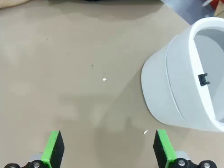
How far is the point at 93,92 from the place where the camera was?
251 millimetres

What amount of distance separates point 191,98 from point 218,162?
0.250 m

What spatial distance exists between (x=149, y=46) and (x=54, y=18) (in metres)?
0.177

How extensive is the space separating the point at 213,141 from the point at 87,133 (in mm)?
256

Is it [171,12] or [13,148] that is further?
[171,12]

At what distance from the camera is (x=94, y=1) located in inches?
10.90

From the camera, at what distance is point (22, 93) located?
0.231 meters

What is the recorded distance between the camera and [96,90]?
25.3 centimetres

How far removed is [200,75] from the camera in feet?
0.465

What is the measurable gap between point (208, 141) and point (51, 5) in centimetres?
40.1

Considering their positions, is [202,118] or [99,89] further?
[99,89]

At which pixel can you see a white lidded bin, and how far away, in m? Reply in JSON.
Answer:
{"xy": [177, 96], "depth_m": 0.174}

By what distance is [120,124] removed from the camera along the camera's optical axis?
25.1cm

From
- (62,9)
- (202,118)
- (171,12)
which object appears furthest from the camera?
(171,12)

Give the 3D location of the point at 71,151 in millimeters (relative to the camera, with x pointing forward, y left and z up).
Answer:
(231, 64, -102)

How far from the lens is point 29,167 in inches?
3.62

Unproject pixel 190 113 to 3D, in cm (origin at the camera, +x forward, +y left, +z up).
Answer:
(16.4, -8.6, -3.2)

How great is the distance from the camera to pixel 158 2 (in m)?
0.303
